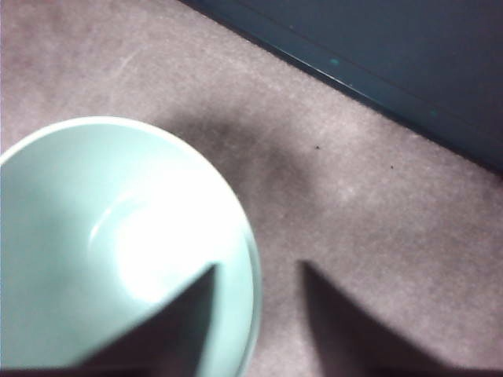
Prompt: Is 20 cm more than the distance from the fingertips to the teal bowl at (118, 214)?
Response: Yes.

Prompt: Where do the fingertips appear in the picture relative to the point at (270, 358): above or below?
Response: Above.

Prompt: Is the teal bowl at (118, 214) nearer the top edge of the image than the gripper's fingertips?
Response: Yes.

